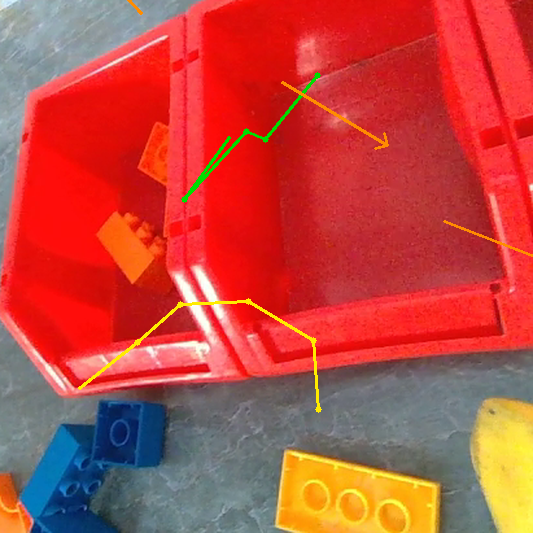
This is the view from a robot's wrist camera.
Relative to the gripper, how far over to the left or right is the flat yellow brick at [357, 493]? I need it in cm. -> 5.7 cm right
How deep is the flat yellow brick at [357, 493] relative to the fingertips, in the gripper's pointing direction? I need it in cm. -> About 6.9 cm
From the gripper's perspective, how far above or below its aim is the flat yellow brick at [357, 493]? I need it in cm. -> 11.3 cm down
